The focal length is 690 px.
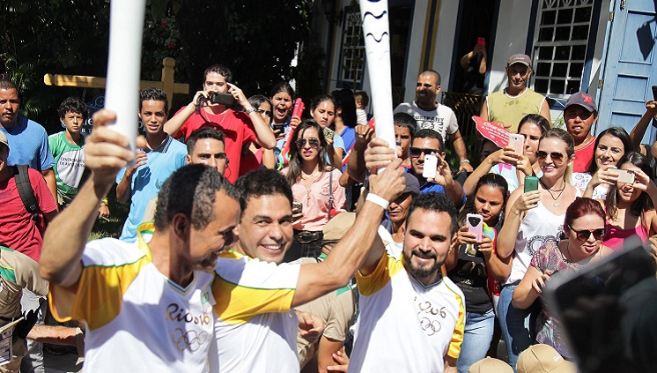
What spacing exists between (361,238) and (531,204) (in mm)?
2011

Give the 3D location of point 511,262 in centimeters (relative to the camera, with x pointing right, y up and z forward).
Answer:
(123, -51, 465)

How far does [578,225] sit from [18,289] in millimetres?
3603

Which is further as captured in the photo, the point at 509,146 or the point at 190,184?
the point at 509,146

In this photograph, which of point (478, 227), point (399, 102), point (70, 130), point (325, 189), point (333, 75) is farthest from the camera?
point (333, 75)

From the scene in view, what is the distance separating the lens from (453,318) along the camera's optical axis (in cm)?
333

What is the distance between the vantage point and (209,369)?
2748mm

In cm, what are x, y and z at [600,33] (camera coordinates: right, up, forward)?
(337, 190, 858)

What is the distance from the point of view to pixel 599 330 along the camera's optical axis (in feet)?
4.45

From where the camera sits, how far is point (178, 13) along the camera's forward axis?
10.5 meters

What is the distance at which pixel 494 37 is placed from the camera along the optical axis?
10.2 metres

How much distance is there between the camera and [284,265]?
2.82 m

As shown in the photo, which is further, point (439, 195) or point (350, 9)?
point (350, 9)

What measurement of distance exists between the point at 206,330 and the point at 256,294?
24cm

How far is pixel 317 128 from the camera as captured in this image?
5762 mm

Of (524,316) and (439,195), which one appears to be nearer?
(439,195)

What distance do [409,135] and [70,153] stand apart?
11.5 feet

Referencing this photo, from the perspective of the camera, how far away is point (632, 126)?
783 centimetres

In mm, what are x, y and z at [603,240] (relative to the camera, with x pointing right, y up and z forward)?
(1849, -361, 4652)

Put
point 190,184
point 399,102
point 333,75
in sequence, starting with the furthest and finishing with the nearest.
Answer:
1. point 333,75
2. point 399,102
3. point 190,184

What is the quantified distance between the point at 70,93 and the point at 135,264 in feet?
42.9

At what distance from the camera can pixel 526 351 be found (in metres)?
4.04

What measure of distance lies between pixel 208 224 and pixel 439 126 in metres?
5.00
